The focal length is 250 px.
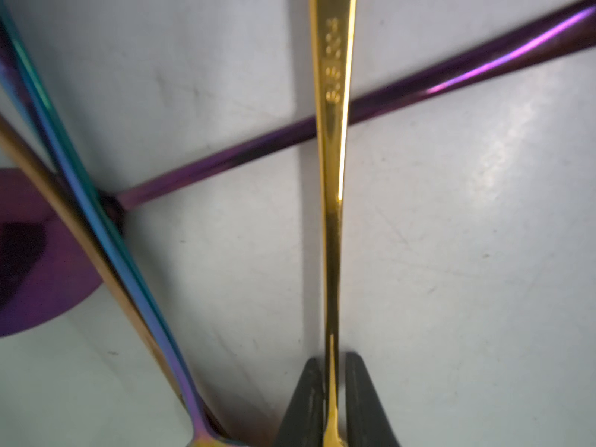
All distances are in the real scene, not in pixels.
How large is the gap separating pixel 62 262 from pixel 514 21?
0.118m

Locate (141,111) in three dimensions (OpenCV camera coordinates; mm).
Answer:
(-34, -23, 61)

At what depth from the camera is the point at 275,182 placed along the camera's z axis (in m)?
0.064

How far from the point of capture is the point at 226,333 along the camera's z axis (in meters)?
0.087

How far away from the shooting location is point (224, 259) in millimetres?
75

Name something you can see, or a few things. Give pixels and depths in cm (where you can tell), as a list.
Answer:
- purple spoon (8,255)
- gold spoon (333,154): 5.8 cm

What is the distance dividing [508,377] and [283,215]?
98 millimetres

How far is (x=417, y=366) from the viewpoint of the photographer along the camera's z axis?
85mm

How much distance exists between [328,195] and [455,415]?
10.1 cm

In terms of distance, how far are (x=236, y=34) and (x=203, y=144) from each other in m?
0.023

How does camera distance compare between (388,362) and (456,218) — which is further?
(388,362)

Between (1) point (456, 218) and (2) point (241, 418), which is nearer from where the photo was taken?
(1) point (456, 218)

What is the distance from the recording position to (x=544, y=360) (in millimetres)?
78

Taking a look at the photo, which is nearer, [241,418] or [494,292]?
[494,292]

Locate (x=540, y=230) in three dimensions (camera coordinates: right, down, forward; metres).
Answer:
(0.065, 0.002, 0.060)

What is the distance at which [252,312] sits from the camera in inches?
3.23

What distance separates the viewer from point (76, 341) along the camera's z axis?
94 mm

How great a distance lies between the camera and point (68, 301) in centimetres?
7.9
